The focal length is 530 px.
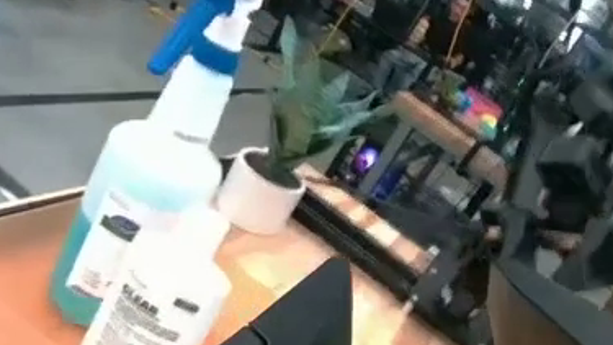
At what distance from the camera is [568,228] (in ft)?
1.48

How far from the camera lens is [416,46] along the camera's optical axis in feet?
13.93

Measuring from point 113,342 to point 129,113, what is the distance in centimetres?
255.3

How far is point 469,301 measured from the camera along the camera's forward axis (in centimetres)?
67.8

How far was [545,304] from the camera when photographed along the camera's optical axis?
0.08 metres

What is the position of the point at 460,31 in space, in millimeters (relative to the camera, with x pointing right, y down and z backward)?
(1237, -1127, -4153)

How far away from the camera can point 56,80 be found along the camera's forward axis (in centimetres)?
266.3

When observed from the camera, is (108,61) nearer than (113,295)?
No

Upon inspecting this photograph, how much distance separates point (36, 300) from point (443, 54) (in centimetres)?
412.3

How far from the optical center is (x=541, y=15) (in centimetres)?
394.0

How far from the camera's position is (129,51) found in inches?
135.19

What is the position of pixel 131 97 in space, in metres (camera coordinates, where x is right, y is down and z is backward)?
(-0.893, -0.388, -2.917)

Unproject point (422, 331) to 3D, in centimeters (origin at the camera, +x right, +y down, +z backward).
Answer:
(15.4, 20.9, -67.8)

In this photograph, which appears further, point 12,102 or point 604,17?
point 604,17

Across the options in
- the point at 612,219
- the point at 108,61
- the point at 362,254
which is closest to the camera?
the point at 612,219

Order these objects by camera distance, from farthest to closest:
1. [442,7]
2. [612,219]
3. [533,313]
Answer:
[442,7] → [612,219] → [533,313]

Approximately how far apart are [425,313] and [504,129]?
1448 millimetres

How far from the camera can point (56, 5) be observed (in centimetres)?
343.9

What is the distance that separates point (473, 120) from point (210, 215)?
194.6 centimetres

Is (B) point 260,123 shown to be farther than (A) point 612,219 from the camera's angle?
Yes

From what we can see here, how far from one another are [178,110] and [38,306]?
0.20 meters

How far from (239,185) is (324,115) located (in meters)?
0.14

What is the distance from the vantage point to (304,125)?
625mm
